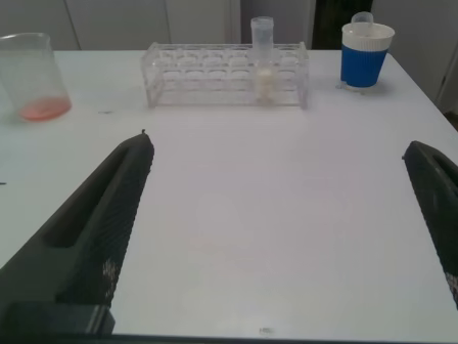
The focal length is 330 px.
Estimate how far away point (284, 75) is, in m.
0.506
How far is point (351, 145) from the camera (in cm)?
42.1
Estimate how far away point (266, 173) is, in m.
0.382
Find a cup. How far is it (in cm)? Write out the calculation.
Position in the image: (20, 53)
Edges: (13, 35), (41, 119)
Size in the image = sqrt((41 - 13)^2 + (119 - 35)^2) = 89 px
Physical size ≈ 11.9 cm
Depth = focal length * physical size / size in the image = 330 * 11.9 / 89 = 44.1 cm
